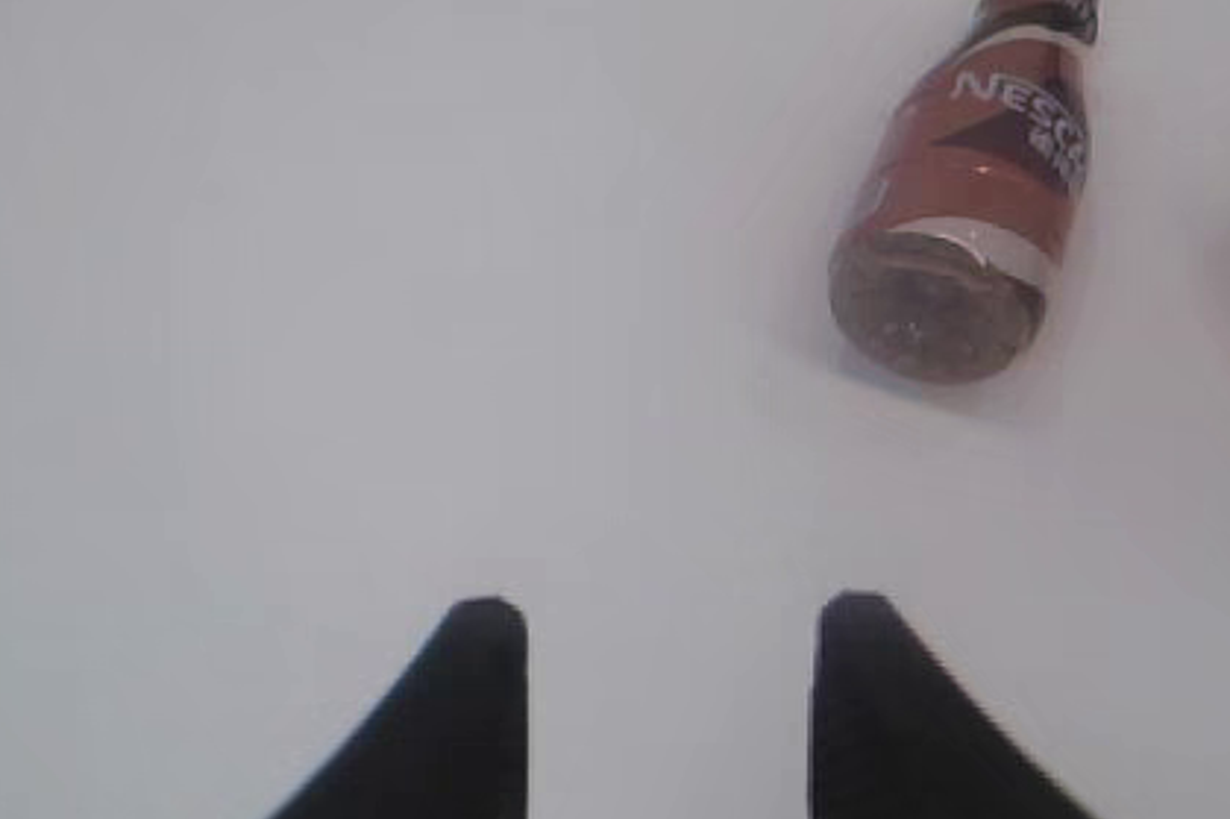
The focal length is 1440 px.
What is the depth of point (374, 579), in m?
0.38
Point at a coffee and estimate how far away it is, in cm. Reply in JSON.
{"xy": [973, 162], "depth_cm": 38.2}
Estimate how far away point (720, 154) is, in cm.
47.0
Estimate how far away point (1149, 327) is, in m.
0.42
